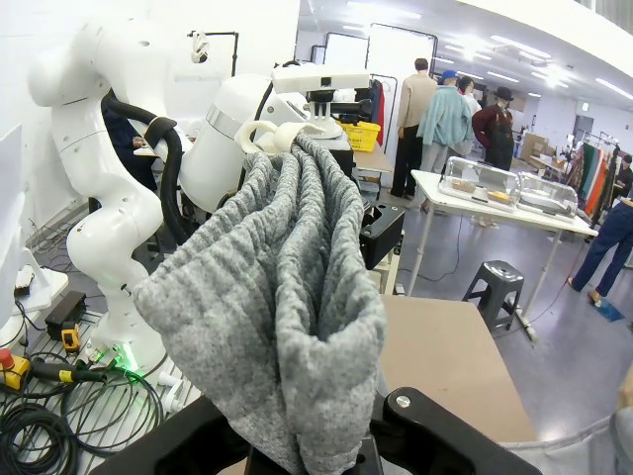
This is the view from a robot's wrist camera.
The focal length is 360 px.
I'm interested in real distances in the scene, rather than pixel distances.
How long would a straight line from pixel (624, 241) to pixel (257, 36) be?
~4.03 m
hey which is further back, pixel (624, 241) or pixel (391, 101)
pixel (391, 101)
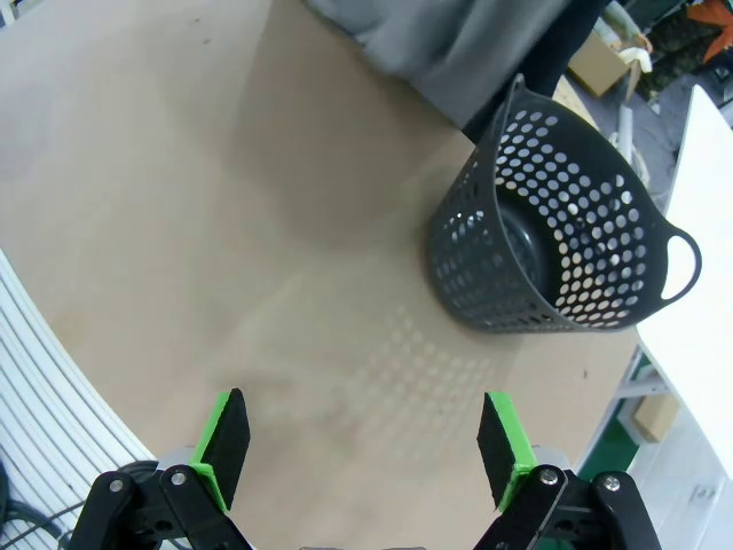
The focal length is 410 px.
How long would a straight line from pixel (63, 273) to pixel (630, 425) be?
~1.81 m
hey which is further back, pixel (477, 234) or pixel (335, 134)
pixel (335, 134)
